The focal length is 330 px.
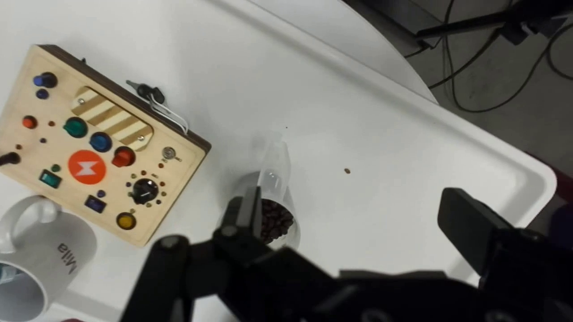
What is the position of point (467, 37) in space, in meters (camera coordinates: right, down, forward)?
(0.570, -0.388, 1.035)

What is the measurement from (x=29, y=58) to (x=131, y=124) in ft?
0.376

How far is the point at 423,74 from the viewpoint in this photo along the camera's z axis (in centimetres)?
108.0

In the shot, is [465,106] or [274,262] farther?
[465,106]

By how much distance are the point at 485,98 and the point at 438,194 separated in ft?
2.901

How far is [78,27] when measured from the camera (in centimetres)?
34.3

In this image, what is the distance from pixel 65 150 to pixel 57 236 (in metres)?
0.103

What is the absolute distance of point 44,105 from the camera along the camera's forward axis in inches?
13.37

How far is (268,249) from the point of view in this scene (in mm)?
103

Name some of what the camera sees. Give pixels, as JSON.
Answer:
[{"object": "clear handle", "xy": [276, 165]}]

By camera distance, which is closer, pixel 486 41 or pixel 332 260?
pixel 332 260

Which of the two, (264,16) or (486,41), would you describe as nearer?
(264,16)

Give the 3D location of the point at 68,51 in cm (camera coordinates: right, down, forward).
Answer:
(-23.2, -11.7, 35.0)

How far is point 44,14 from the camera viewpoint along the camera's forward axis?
0.339m

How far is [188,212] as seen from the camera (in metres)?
0.411

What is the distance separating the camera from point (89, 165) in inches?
14.11

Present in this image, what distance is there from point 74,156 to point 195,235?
165 millimetres

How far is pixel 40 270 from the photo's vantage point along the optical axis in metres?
0.337
